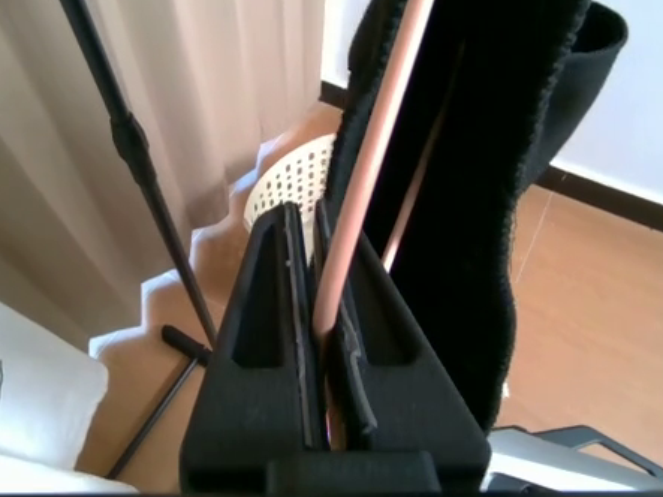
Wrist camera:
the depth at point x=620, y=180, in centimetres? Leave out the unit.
140.3
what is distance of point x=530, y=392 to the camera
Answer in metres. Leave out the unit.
1.232
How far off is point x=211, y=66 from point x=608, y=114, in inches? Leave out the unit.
37.9
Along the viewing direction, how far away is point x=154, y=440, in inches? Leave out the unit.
42.6
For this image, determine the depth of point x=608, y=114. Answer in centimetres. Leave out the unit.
127.5
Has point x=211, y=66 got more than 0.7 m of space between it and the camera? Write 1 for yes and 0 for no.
1
